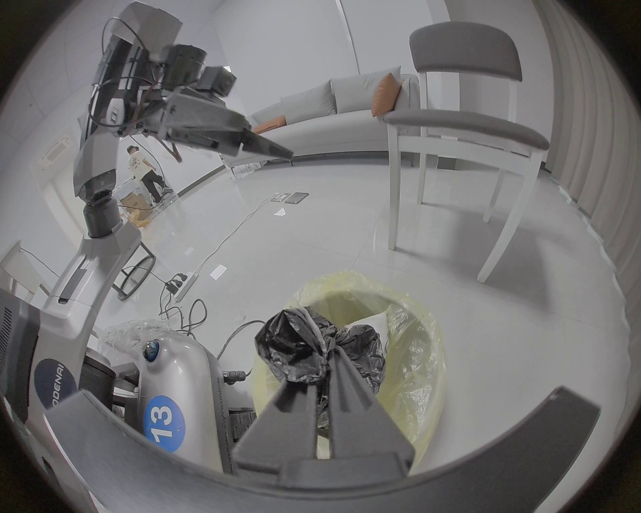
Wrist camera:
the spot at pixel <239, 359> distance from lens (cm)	44.7
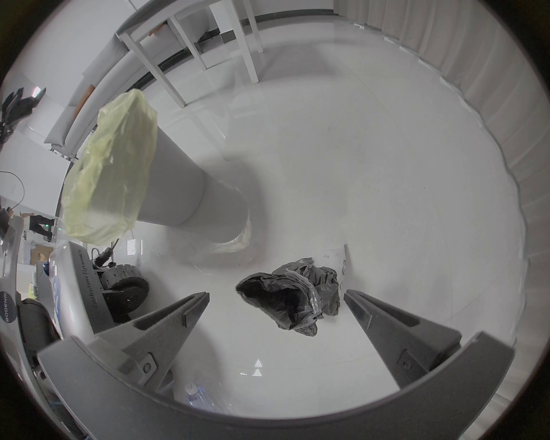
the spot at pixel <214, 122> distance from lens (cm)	39.5
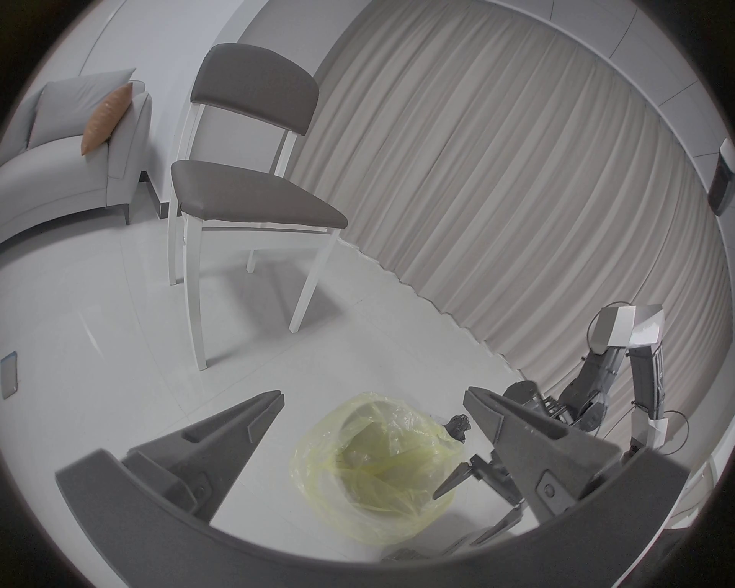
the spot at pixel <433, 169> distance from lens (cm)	127.7
